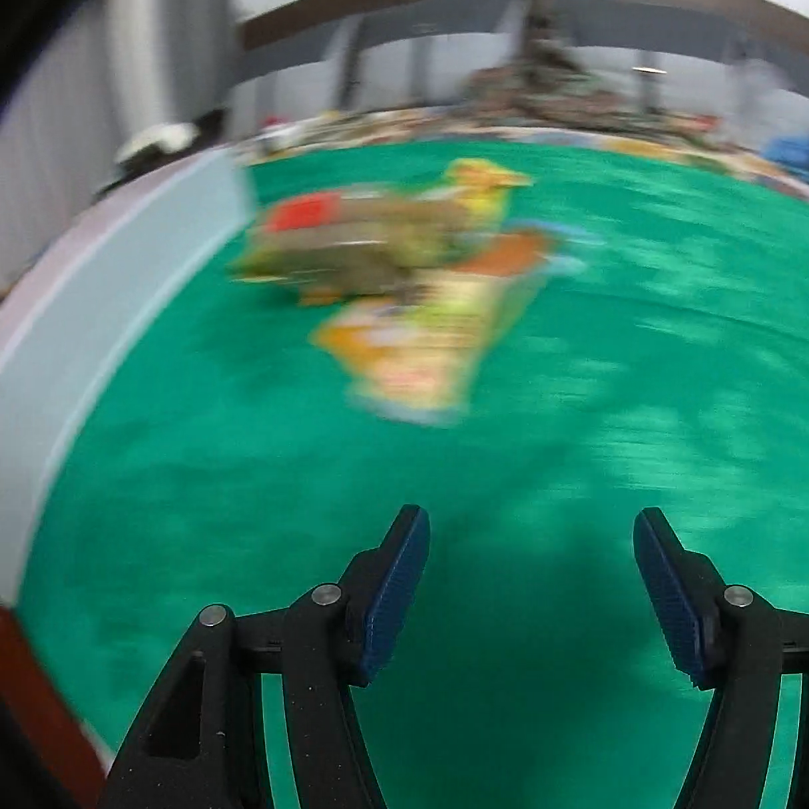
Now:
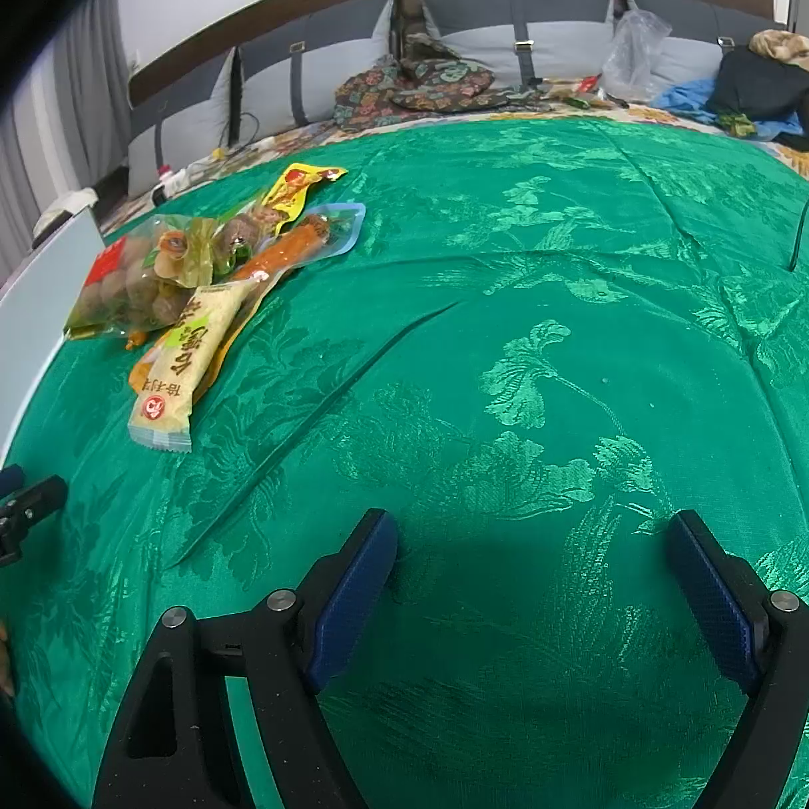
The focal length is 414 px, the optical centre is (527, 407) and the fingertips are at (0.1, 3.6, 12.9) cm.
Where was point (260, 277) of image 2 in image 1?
[492, 276]
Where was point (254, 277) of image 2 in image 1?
[484, 274]
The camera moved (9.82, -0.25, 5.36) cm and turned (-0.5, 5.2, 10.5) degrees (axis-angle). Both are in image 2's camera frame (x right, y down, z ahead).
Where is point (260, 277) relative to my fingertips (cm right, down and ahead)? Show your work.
In image 1: (492, 276)
Lens distortion: too large to triangulate
Estimated depth: about 19.2 cm
Right of the camera: about -15.3 cm
Down from the camera: about -7.4 cm
From the fingertips = (right, down, depth) - fingertips = (-15.3, -7.4, 19.2) - (0.1, 3.6, 12.9) = (-15.4, -11.0, 6.3) cm
Would the fingertips close on that exact spot? no
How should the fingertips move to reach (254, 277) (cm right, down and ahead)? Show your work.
In image 1: (484, 274)
Lens distortion: too large to triangulate
Estimated depth: about 18.9 cm
Right of the camera: about -15.5 cm
Down from the camera: about -7.4 cm
From the fingertips = (right, down, depth) - fingertips = (-15.5, -7.4, 18.9) - (0.1, 3.6, 12.9) = (-15.6, -11.0, 6.0) cm
Would the fingertips close on that exact spot? no
